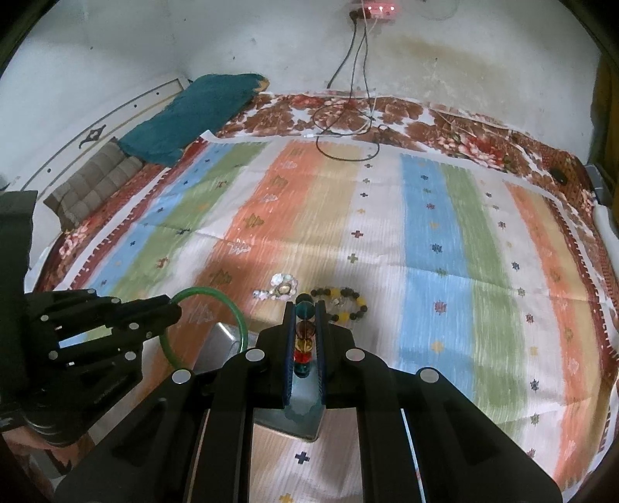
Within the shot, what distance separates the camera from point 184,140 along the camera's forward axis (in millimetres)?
662

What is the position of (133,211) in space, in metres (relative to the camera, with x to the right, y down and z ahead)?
(-0.468, -0.112, 0.501)

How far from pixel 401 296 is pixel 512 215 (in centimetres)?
40.1

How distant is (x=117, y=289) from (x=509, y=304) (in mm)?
696

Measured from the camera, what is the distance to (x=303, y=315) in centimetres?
11.8

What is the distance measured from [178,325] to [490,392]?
0.442 meters

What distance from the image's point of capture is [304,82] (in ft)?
2.690

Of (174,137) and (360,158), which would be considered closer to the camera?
(360,158)

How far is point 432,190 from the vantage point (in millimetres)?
470

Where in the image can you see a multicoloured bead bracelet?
(304, 329)

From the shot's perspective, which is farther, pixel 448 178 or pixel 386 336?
pixel 448 178

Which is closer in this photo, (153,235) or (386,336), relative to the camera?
(386,336)

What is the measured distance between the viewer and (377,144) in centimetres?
61.6

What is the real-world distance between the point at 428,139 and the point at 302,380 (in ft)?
2.455

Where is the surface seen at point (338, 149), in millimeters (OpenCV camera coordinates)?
(79, -275, 589)

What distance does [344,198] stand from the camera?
460 mm

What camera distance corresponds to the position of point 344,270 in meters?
0.351

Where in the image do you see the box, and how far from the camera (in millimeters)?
(220, 341), 248 millimeters

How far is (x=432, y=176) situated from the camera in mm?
507
